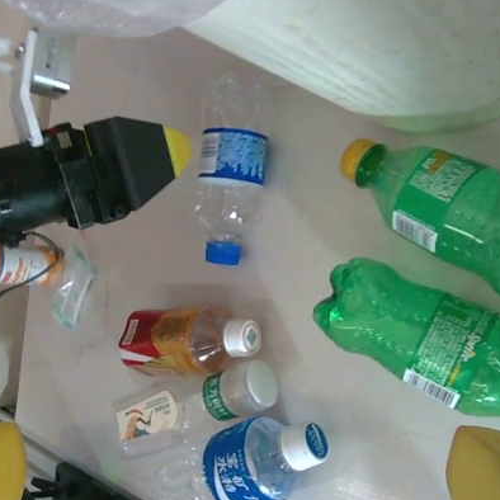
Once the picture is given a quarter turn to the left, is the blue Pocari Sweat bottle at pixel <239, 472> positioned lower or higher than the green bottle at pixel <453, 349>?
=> lower
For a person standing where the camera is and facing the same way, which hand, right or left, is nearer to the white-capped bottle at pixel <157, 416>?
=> left
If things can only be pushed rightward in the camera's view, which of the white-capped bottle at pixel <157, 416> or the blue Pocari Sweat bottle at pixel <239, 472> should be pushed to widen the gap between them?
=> the blue Pocari Sweat bottle
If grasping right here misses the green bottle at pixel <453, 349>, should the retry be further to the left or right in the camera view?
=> right
